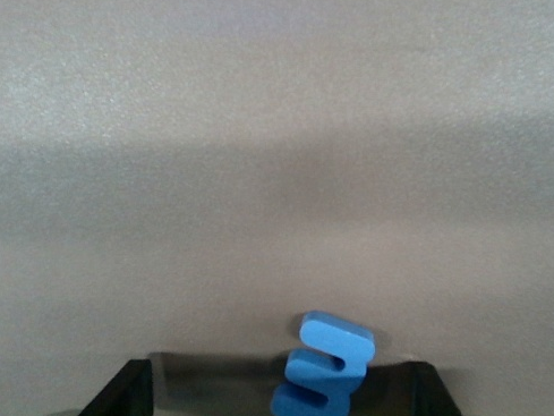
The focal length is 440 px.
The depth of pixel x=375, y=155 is 13cm.
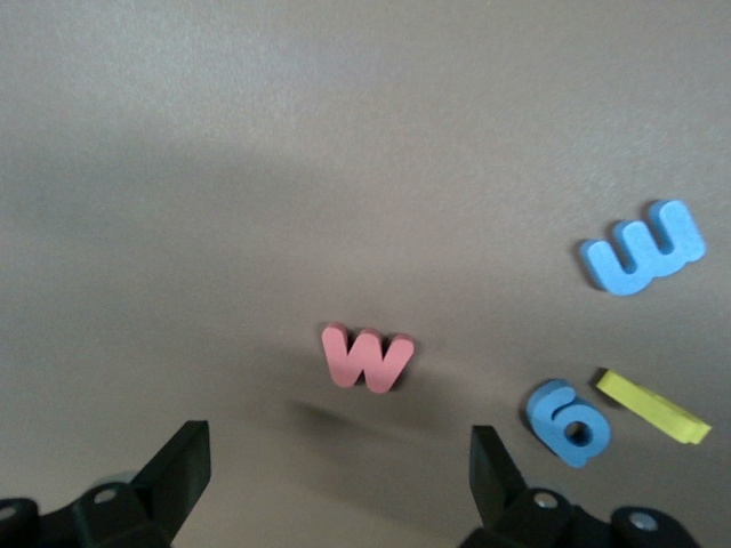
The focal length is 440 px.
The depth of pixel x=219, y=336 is 19cm.
